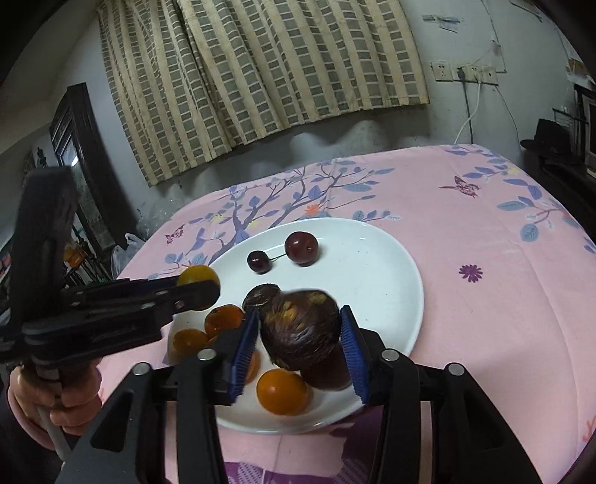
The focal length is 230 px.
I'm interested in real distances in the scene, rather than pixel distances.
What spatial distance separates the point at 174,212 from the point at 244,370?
1.295 m

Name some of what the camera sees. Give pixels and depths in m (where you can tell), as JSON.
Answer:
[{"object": "dark brown water chestnut", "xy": [300, 328]}, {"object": "pink tablecloth", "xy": [484, 298], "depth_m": 0.154}, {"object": "white plate", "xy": [373, 261], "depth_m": 0.228}]

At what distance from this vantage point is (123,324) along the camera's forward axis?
0.263 feet

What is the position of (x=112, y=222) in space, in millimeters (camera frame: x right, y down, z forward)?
(-1232, -203, 1129)

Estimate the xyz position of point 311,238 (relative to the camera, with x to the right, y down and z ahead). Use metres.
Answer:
(0.014, -0.017, 0.261)

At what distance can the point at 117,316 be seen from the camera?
0.078 meters

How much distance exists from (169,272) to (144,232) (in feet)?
4.179

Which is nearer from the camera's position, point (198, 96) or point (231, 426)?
point (231, 426)

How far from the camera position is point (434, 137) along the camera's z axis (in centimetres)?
74.7

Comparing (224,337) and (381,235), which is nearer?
(224,337)

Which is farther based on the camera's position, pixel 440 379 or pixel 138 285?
pixel 138 285

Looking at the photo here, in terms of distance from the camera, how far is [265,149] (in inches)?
36.74

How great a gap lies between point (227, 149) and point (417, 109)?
0.773 m

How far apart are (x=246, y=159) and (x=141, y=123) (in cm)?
65.3

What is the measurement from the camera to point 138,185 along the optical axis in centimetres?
117.2

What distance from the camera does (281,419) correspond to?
0.123 metres

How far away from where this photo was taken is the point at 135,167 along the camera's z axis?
1.085 meters

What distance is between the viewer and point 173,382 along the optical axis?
2.37 inches
